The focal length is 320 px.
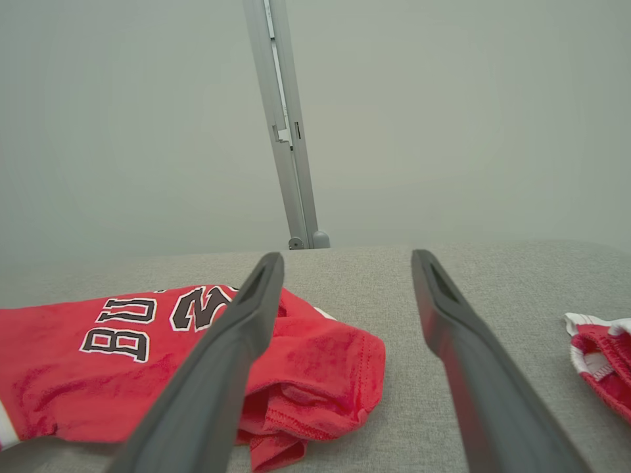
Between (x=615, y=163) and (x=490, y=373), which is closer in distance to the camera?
(x=490, y=373)

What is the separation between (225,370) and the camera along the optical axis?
0.072 m

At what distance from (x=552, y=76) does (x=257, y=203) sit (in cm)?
65.6

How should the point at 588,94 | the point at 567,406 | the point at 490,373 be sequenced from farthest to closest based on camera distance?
the point at 588,94 → the point at 567,406 → the point at 490,373

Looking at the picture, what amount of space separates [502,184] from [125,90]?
0.833 meters

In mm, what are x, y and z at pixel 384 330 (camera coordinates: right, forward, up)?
(63, 294, -86)

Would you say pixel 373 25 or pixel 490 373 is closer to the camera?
pixel 490 373

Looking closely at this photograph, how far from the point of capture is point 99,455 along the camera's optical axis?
0.226 metres

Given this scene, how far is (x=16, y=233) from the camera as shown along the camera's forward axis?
936 millimetres

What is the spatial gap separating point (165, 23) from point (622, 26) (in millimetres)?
845

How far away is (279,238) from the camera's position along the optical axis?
814 mm

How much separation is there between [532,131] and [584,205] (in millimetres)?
212

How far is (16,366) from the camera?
25.0cm

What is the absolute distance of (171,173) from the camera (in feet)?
2.557

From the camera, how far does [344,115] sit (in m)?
0.670

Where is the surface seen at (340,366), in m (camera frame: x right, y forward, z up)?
(0.016, 0.205, -0.083)

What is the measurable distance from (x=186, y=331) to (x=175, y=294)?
4.4cm

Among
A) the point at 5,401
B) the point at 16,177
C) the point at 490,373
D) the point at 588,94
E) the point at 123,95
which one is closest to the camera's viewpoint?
the point at 490,373

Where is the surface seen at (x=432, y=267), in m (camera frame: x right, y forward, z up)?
(0.036, 0.098, -0.010)

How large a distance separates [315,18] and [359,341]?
2.020 feet

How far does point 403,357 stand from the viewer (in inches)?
10.35

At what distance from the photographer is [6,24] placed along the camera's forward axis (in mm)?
678
